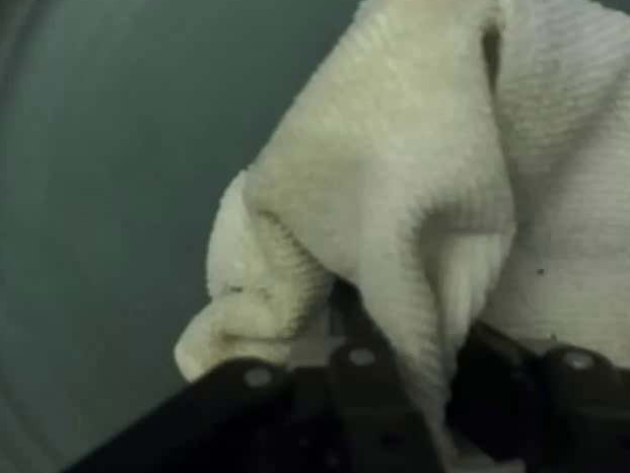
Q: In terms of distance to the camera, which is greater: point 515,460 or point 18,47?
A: It would be point 18,47.
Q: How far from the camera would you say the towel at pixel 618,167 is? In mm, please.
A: 171 mm.
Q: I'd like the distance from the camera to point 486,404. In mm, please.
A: About 129 mm.
